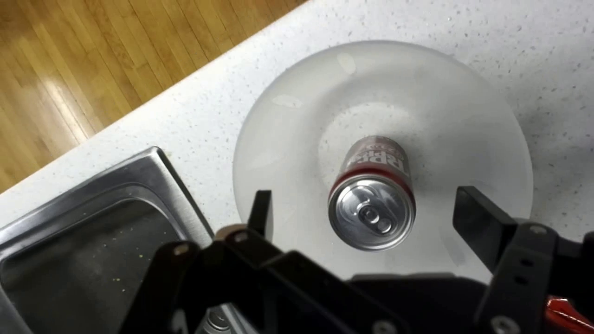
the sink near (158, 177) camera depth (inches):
14.6
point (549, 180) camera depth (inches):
11.3
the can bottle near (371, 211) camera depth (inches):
7.7
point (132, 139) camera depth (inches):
14.4
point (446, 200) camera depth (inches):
12.1
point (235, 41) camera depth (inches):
47.1
